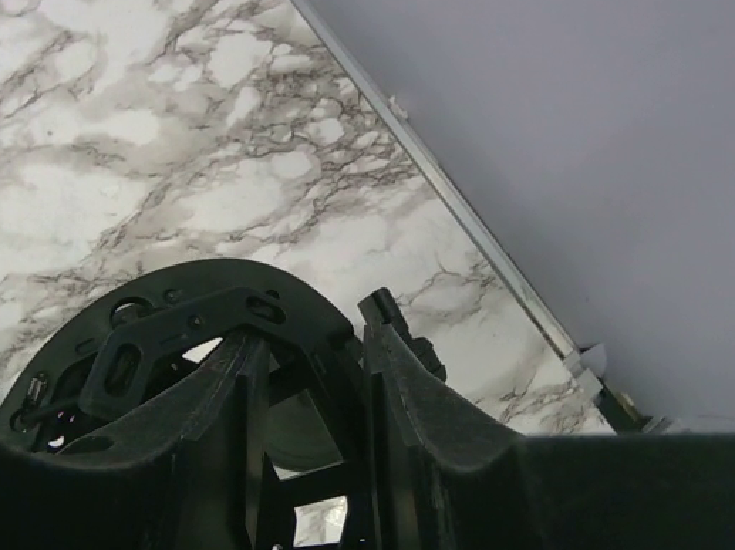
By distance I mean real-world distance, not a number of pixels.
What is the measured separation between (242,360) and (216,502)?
0.103ft

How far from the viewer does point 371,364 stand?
12.4cm

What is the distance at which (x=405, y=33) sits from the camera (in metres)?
0.444

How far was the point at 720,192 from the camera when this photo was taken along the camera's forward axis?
1.037 feet

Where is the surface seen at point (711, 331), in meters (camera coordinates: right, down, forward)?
(0.232, 0.038, 0.386)

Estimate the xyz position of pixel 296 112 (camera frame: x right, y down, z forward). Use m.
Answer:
(-0.059, -0.134, 0.455)

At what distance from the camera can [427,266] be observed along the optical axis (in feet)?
1.491

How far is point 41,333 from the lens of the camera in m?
0.381

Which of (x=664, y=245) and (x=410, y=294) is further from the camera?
(x=410, y=294)

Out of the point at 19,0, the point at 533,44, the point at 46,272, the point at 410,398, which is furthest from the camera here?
the point at 19,0

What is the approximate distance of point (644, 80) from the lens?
0.309m

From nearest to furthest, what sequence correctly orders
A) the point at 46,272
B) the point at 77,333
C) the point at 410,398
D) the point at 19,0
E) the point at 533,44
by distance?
1. the point at 410,398
2. the point at 77,333
3. the point at 533,44
4. the point at 46,272
5. the point at 19,0

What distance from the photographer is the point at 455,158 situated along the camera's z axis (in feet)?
1.606

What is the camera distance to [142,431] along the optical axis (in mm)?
79

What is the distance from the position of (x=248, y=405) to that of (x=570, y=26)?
301mm

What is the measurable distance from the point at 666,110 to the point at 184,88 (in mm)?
342

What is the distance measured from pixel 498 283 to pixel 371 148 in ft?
0.502

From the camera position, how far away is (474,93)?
42.3cm

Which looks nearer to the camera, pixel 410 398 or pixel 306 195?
pixel 410 398

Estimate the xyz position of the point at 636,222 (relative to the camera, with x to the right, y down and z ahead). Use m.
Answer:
(0.179, -0.035, 0.378)

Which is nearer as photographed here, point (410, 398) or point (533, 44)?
point (410, 398)

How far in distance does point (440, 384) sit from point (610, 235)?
34.7 cm
